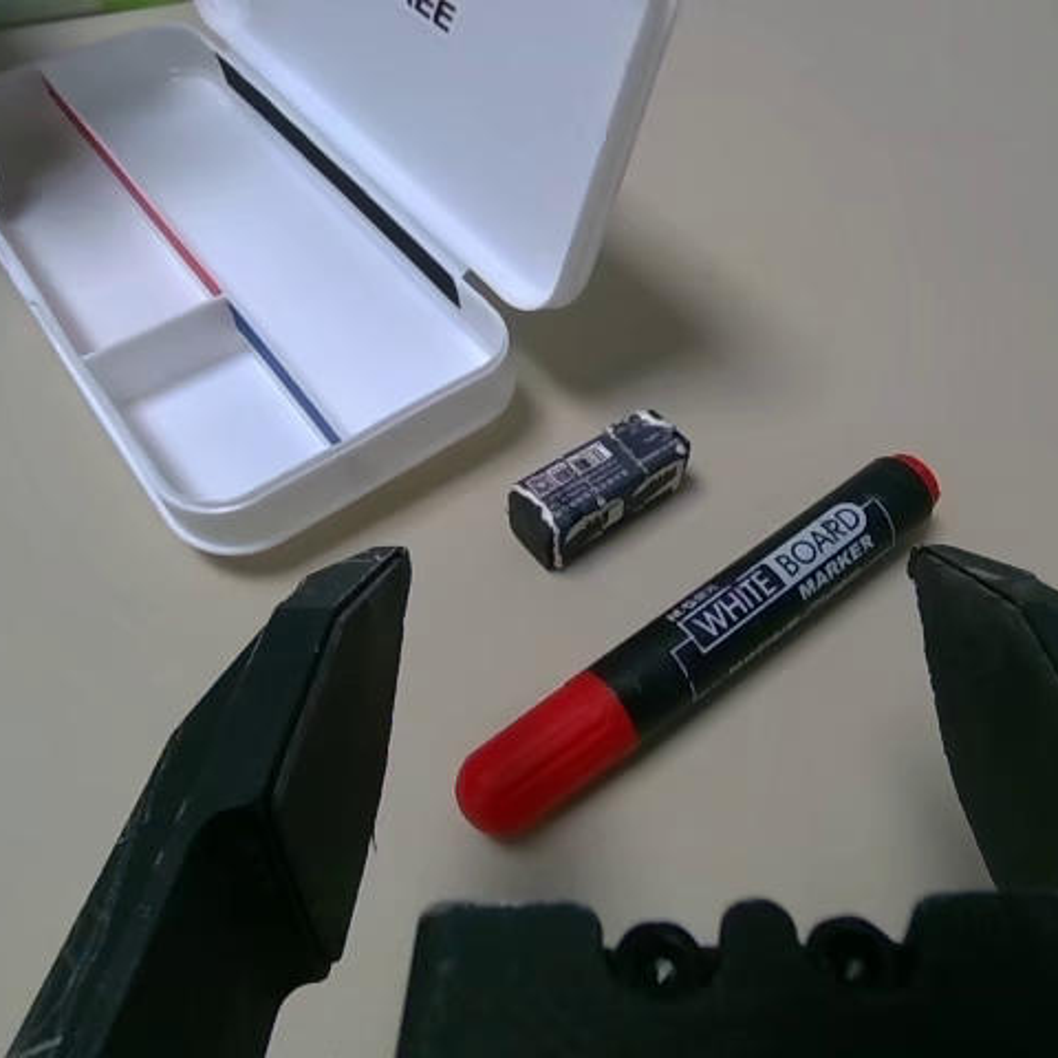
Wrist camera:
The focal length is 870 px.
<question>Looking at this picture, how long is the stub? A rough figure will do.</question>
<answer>Roughly 45 millimetres at its longest.</answer>
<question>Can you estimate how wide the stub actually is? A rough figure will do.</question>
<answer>19 millimetres, roughly.</answer>
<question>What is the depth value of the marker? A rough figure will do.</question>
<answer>Approximately 169 millimetres.</answer>
